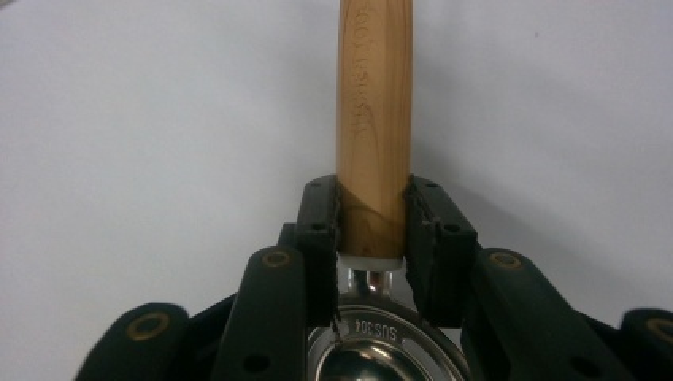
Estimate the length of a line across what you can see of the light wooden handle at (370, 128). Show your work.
Real size ≈ 1.9 cm
Opposite edges: (338, 128), (408, 129)
Size in the image = √((408 - 338)² + (129 - 128)²) = 70 px
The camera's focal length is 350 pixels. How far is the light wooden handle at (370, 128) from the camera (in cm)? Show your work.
Depth = focal length × real size / size in the image = 350 × 1.9 / 70 = 9.5 cm
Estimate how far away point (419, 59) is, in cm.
14.9
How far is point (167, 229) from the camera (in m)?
0.145
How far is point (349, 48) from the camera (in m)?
0.096
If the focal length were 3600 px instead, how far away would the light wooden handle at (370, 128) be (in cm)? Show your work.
Depth = focal length × real size / size in the image = 3600 × 1.9 / 70 = 97.7 cm
